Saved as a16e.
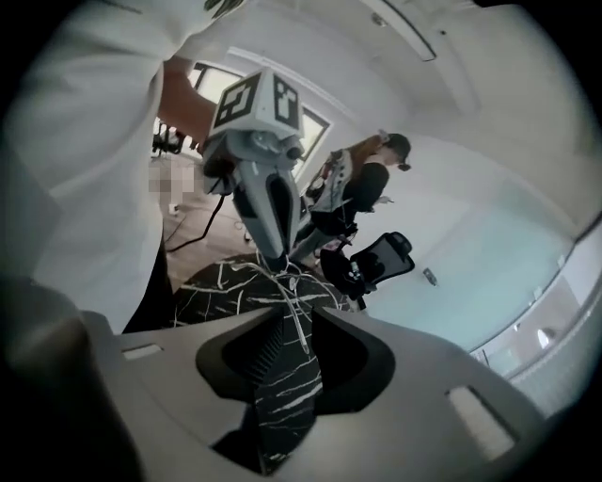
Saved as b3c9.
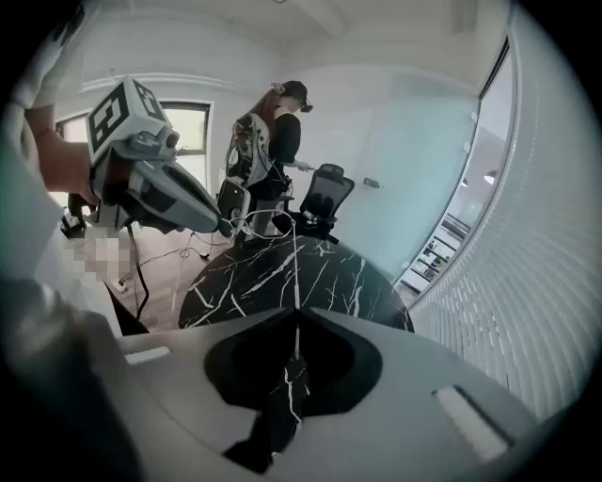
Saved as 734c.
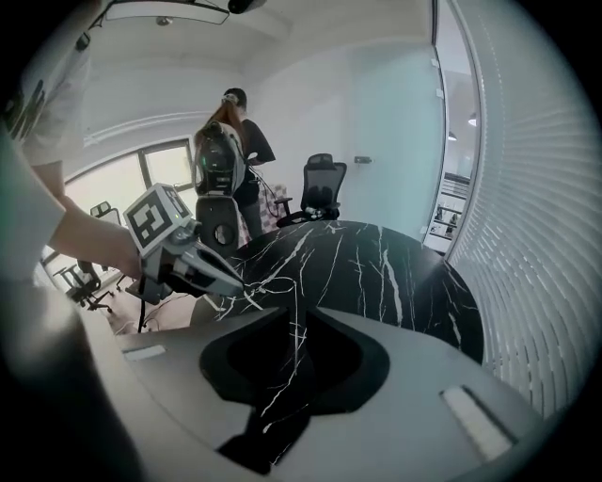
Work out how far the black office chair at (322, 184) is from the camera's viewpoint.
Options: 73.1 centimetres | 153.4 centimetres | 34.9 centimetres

153.4 centimetres

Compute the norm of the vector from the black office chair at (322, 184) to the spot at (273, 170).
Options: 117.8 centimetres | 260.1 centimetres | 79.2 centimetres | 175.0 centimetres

117.8 centimetres

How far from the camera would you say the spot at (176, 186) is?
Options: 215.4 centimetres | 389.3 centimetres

215.4 centimetres

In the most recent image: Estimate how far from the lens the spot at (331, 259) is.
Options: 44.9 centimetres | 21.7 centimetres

44.9 centimetres

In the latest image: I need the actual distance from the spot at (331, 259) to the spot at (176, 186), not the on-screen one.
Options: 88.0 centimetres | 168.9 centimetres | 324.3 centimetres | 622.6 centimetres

324.3 centimetres

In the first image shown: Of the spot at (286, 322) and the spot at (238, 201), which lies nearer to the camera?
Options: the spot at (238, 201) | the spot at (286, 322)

the spot at (238, 201)

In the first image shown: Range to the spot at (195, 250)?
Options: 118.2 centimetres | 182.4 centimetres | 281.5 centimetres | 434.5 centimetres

118.2 centimetres

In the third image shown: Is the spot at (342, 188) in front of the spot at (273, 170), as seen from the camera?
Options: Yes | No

Yes

